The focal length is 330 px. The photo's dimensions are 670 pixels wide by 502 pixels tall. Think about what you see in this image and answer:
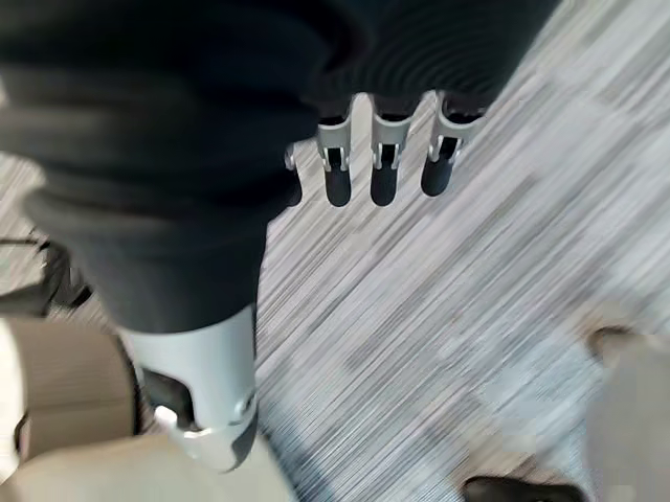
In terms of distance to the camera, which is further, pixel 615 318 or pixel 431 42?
pixel 615 318

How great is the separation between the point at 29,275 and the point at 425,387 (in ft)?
4.94

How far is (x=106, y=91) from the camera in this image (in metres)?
0.04

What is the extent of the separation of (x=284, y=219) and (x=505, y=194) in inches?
17.80

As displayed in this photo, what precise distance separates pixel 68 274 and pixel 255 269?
1275 millimetres

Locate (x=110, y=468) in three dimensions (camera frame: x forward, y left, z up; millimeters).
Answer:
(412, 262, -250)

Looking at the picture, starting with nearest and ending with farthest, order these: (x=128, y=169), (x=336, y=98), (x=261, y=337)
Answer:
(x=128, y=169), (x=336, y=98), (x=261, y=337)

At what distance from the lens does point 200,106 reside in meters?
0.05

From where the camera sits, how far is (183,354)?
2.81 inches

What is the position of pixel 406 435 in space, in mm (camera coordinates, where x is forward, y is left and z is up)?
(584, -153, -296)

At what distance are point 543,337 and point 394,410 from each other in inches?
10.84

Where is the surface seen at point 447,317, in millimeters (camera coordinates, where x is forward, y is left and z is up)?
(587, -226, -88)

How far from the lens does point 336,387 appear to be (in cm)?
64.6

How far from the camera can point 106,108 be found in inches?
1.69

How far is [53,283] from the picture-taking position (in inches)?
43.25

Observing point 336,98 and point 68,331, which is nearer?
point 336,98

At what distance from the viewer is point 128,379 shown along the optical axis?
2.841ft

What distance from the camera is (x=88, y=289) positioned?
3.424 ft

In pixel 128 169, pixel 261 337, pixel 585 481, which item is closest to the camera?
pixel 128 169

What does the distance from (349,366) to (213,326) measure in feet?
1.99

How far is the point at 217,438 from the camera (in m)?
0.09

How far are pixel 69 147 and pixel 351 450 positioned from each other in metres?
0.68

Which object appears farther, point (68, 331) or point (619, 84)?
point (68, 331)
